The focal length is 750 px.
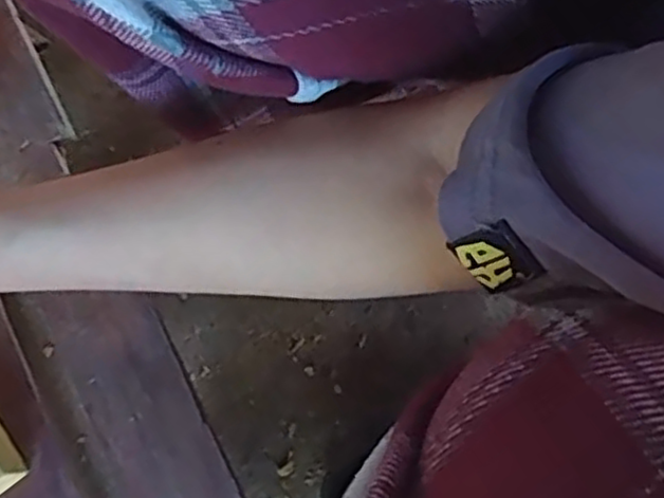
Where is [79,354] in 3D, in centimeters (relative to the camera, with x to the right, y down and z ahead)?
(-13.8, 5.7, 42.1)

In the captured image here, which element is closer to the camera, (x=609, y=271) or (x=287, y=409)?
(x=609, y=271)

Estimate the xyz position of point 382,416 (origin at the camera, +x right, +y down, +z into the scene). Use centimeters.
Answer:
(4.0, 12.9, 59.0)

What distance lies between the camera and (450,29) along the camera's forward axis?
10.23 inches

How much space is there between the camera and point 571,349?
0.18 m

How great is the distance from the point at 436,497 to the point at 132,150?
53.9 cm

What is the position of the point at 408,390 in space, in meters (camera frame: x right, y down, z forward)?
(0.061, 0.111, 0.596)

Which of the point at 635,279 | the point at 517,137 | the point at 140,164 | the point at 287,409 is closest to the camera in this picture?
the point at 635,279

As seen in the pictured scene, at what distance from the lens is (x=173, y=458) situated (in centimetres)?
40.4

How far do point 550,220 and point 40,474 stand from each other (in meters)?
0.33

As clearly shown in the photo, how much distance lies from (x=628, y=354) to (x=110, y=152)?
1.783 feet

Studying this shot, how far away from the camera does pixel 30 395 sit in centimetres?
41.1

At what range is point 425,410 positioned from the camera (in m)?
0.20

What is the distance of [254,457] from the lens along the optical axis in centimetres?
57.9

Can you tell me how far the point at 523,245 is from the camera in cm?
19.2

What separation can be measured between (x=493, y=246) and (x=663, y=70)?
6.4cm

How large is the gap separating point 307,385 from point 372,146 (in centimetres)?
36.4

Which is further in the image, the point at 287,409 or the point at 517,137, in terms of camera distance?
the point at 287,409

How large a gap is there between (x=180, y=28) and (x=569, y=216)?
0.440 feet

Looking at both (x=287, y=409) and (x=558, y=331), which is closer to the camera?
(x=558, y=331)

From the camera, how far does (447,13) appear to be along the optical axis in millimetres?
253

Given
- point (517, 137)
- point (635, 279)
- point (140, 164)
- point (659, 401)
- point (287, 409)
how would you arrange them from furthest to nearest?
point (287, 409) > point (140, 164) > point (517, 137) > point (635, 279) > point (659, 401)

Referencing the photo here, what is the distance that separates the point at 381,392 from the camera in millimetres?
594
